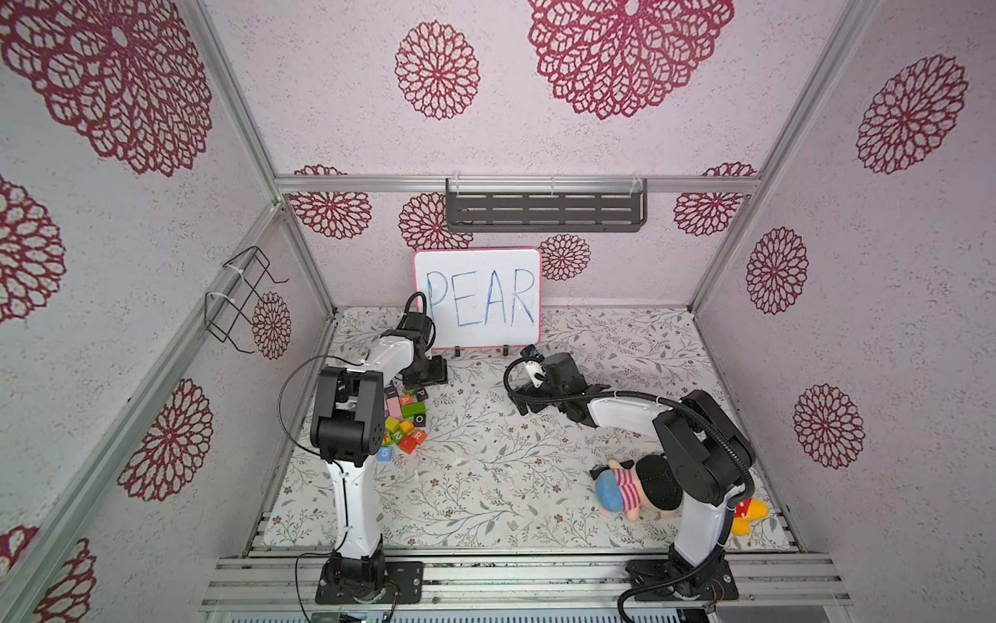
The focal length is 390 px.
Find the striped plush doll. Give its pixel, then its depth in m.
(644, 487), 0.806 m
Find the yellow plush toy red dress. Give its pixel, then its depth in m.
(747, 511), 0.794 m
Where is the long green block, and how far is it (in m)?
(409, 411), 0.995 m
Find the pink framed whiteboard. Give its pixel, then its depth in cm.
(473, 299), 107.0 cm
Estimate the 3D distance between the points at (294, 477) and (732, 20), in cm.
130.1
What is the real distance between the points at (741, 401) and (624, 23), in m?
0.95
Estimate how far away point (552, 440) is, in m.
0.95
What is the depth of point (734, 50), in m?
0.76
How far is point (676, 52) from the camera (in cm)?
76.1
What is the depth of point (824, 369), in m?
0.81
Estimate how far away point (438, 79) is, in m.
0.79
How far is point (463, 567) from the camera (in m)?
0.79
